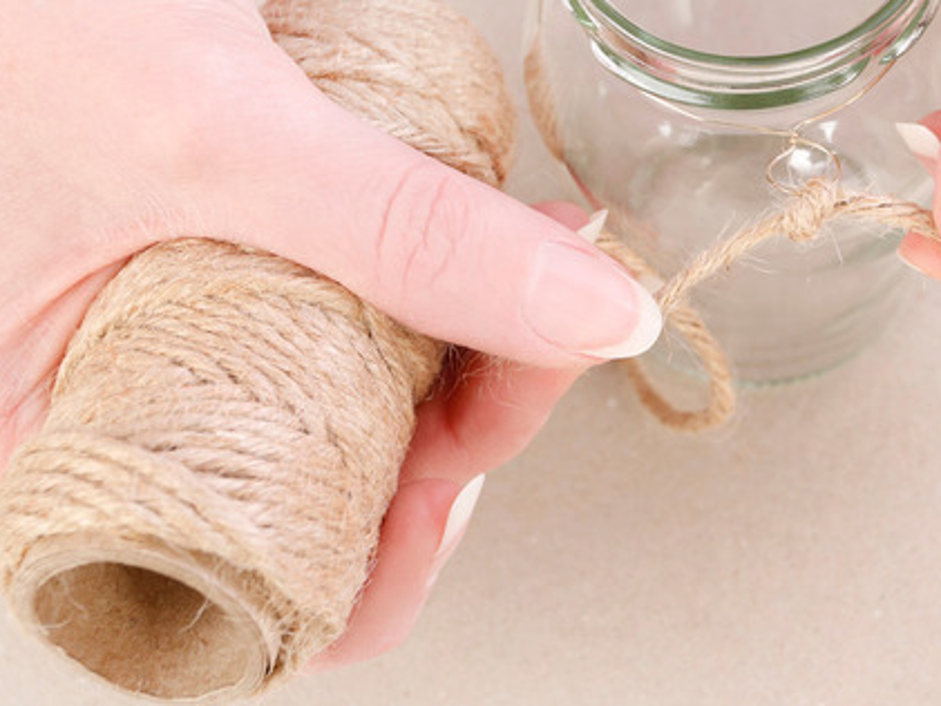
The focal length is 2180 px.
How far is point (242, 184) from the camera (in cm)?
31.9
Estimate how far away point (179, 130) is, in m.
0.320
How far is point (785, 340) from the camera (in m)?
0.420
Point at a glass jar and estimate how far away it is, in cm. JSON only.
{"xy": [747, 39], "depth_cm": 38.8}
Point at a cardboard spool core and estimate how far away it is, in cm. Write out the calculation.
Pixel: (150, 624)
Edges: (23, 582), (273, 662)
Span in pixels = sqrt((273 - 23)^2 + (662 - 582)^2) = 262 px
Physical span: about 3.9 cm
Depth = focal length * physical span / span in pixels = 2180 * 3.9 / 262 = 32.5 cm
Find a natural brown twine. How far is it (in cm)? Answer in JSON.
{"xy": [242, 398], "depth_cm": 31.3}
